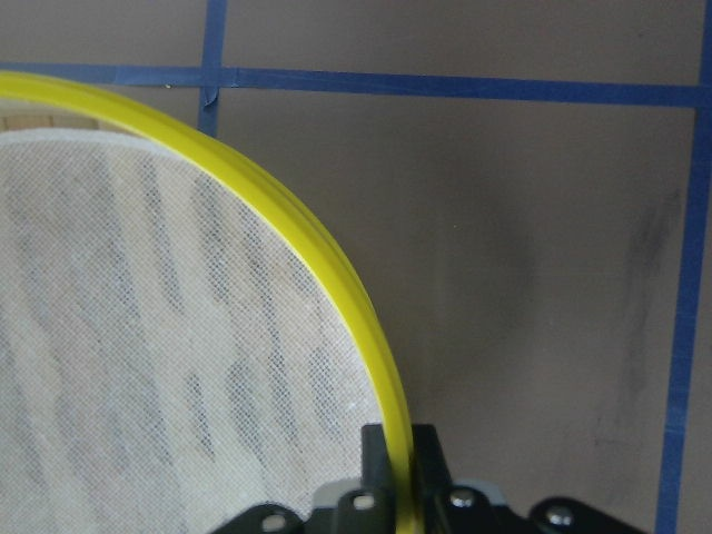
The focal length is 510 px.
Not the pixel distance, the real one: how far is point (358, 138) from point (206, 155)? Tell me briefly.
Answer: Somewhere around 13.8 cm.
Not the pixel distance, the real one: how far is point (555, 475) from point (37, 466)? Tell me briefly.
Answer: Somewhere around 22.1 cm.
Not the pixel distance, the real one: how far is point (164, 422) from point (473, 328)? Tell me briefly.
Answer: Somewhere around 14.7 cm.
what depth is point (358, 138) at
Answer in a sentence.
Answer: Point (358, 138) sits about 25.2 cm away.
How far off is point (555, 475) from whoever took this picture? Tell me briefly.
Answer: Estimated at 25.1 cm.
whats closer to the camera point (473, 328) or point (37, 466)
Answer in a sentence.
Answer: It's point (37, 466).
which of point (164, 422) and point (188, 35) does the camera see from farther away
Answer in a sentence.
Answer: It would be point (188, 35).
